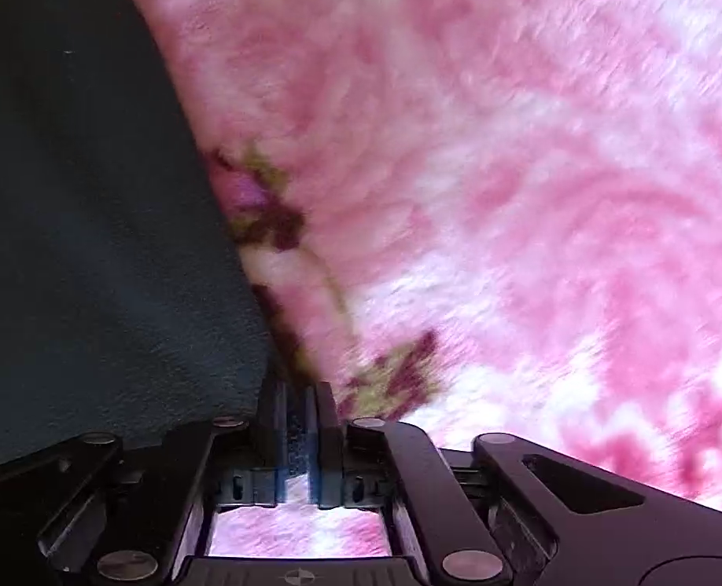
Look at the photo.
Input: If you stretched a string from the spot at pixel (346, 335) straight to the spot at pixel (482, 158), how long would it be (cm)?
Output: approximately 8.4 cm
Input: Where along the depth axis is the spot at pixel (566, 47), counting from the camera (cm)?
Output: approximately 23.3 cm
Input: Tell me how far it is between the spot at pixel (566, 47) and the spot at pixel (171, 103). (in cm)
Output: approximately 17.0 cm
Input: Depth reading at the spot at pixel (346, 335) (cm)?
Output: approximately 19.5 cm
Input: How far does the camera sit from the spot at pixel (171, 103) (cm)?
Output: approximately 20.6 cm
Input: what depth is the spot at pixel (38, 43) at
(in cm)
Output: approximately 19.8 cm
Input: In this photo, does the spot at pixel (621, 119) lie less than 38 cm from the point the shot was taken from? Answer yes or no.
Output: yes
Input: How long would a straight line from the spot at pixel (38, 43) to the spot at pixel (276, 53) be (cm)?
Output: approximately 10.0 cm
